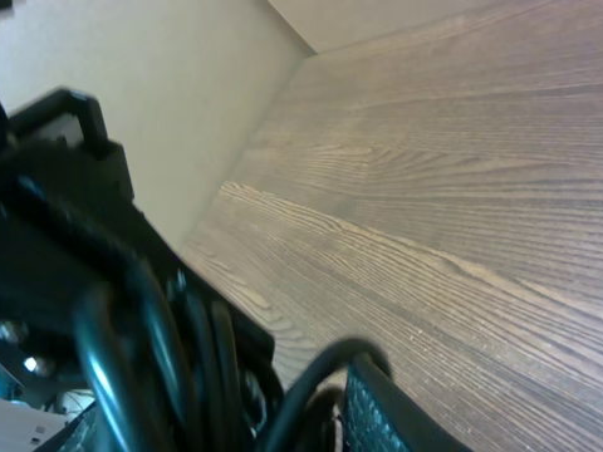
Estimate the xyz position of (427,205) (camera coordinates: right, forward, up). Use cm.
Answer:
(14.7, 49.5, 2.4)

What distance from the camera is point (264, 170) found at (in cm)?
86.5

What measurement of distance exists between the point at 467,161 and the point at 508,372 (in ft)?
0.796

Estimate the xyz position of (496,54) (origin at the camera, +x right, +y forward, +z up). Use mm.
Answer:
(252, 550, 223)

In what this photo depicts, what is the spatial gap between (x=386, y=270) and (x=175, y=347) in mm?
422

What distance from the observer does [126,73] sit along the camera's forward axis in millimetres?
845

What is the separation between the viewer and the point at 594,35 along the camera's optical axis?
1.504 feet

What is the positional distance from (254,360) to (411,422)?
0.171 feet

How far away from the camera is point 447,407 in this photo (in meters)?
0.361

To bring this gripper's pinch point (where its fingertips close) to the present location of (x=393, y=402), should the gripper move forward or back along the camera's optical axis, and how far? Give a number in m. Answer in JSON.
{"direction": "back", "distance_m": 0.024}

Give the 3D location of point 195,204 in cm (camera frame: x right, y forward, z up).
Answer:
(-26.5, 99.5, 5.5)

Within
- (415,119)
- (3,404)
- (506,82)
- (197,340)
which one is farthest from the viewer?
(415,119)

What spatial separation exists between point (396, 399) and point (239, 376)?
0.044 metres

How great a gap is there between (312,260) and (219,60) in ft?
1.931

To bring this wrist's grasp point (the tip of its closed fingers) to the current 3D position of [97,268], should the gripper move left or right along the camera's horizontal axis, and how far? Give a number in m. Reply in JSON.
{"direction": "left", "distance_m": 0.043}

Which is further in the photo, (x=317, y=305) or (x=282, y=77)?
(x=282, y=77)

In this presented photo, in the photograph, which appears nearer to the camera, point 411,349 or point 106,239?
point 106,239

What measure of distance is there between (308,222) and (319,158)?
13.9cm

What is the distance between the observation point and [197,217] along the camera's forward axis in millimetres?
1004

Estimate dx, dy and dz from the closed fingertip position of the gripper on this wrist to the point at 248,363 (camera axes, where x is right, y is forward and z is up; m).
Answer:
(-0.005, 0.012, -0.002)

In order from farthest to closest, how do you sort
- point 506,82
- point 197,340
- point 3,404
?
point 506,82 → point 3,404 → point 197,340

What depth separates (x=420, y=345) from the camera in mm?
408

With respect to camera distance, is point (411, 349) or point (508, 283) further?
point (411, 349)

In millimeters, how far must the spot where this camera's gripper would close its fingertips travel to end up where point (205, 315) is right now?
20

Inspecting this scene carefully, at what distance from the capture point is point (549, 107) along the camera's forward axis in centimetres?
44.9

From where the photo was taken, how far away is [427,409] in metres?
0.371

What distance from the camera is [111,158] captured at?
0.455 ft
